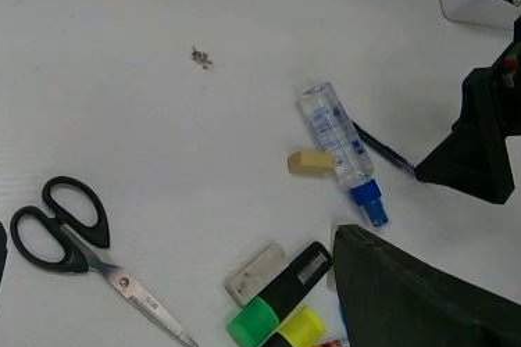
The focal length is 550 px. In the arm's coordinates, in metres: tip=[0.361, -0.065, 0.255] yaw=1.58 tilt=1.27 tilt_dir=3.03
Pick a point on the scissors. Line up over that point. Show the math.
Scissors: at (82, 258)
Going straight down, the gripper lands at: (49, 314)
Gap right in the image ≈ 0.018 m
Gap up in the image ≈ 0.038 m
Image right, in the arm's axes = (cos(yaw), sin(yaw)) = (cos(1.58), sin(1.58)) = (-0.009, 1.000)
Image up, in the arm's axes = (-sin(yaw), cos(yaw)) = (-1.000, -0.009)
Move = gap right * image right + gap up * image up = 0.018 * (-0.009, 1.000) + 0.038 * (-1.000, -0.009) = (-0.038, 0.018) m
Target = tip + move = (0.361, -0.065) + (-0.038, 0.018) = (0.323, -0.047) m
Distance to move = sqrt((-0.038)^2 + 0.018^2) = 0.042 m
Lined up before the move (within 0.02 m)? 0.042 >= 0.02, so no
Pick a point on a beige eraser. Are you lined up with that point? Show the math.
Beige eraser: at (304, 161)
Going straight down, the gripper lands at: (49, 314)
Gap right in the image ≈ 0.187 m
Gap up in the image ≈ 0.125 m
Image right, in the arm's axes = (cos(yaw), sin(yaw)) = (cos(1.58), sin(1.58)) = (-0.009, 1.000)
Image up, in the arm's axes = (-sin(yaw), cos(yaw)) = (-1.000, -0.009)
Move = gap right * image right + gap up * image up = 0.187 * (-0.009, 1.000) + 0.125 * (-1.000, -0.009) = (-0.127, 0.186) m
Target = tip + move = (0.361, -0.065) + (-0.127, 0.186) = (0.234, 0.121) m
Distance to move = sqrt((-0.127)^2 + 0.186^2) = 0.225 m
Lined up (within 0.02 m)? 0.225 >= 0.02, so no
